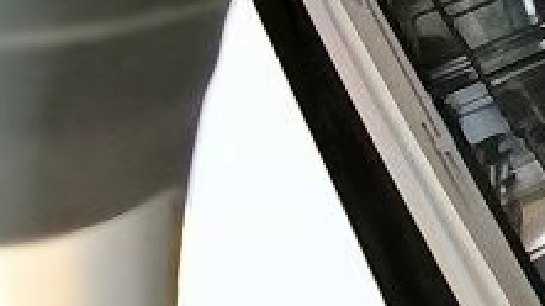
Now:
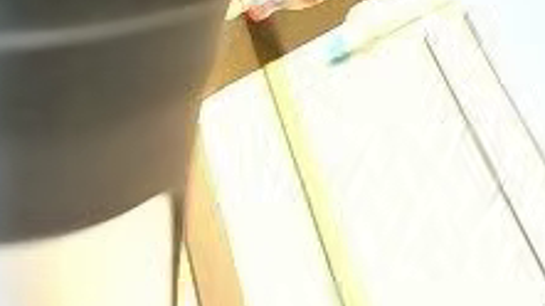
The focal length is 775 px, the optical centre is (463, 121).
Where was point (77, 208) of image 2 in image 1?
on the gripper
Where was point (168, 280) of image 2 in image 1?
on the gripper
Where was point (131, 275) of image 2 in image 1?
on the gripper
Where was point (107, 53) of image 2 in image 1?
on the gripper
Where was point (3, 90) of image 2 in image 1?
on the gripper
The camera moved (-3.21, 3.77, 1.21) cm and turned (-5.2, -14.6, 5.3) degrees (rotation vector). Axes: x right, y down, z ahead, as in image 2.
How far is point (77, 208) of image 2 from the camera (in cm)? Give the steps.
Same point in image 1: it moves with the camera, so can't triangulate
Depth ≈ 5.9 cm
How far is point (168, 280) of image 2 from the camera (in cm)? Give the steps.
Same point in image 1: it moves with the camera, so can't triangulate
Depth ≈ 7.1 cm
